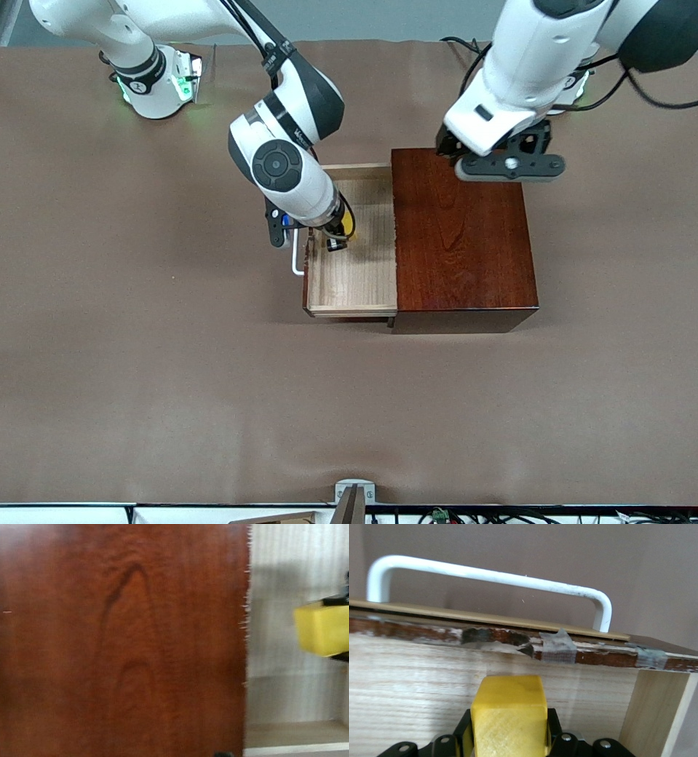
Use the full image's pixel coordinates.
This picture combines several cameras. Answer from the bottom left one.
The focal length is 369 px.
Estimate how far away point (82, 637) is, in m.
0.342
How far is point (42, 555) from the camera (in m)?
0.324
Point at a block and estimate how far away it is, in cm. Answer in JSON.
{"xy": [330, 630], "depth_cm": 37.2}
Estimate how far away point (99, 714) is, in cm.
36.2
